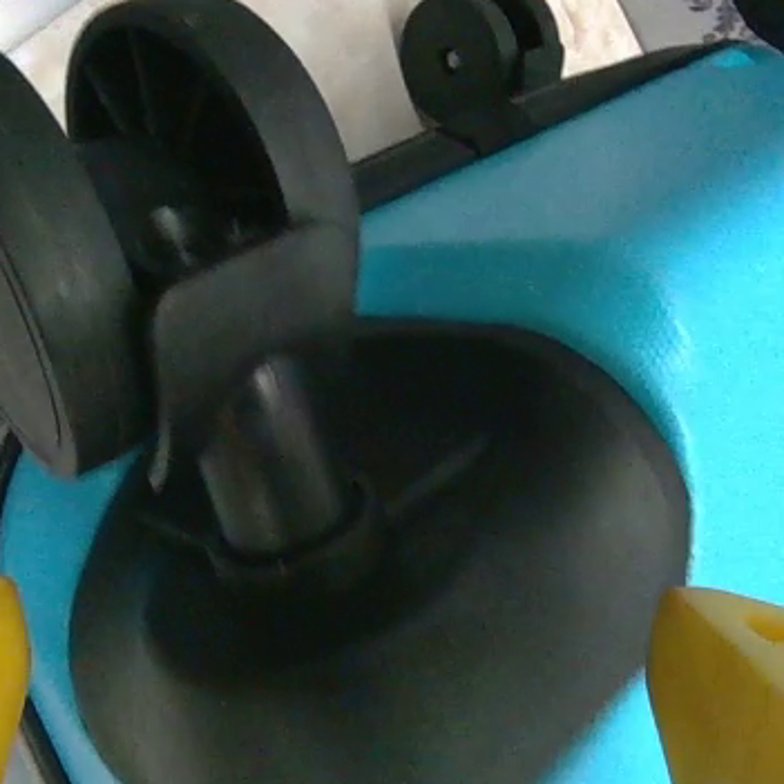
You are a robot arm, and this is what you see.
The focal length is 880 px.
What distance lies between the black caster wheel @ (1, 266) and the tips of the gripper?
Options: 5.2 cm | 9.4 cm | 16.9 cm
5.2 cm
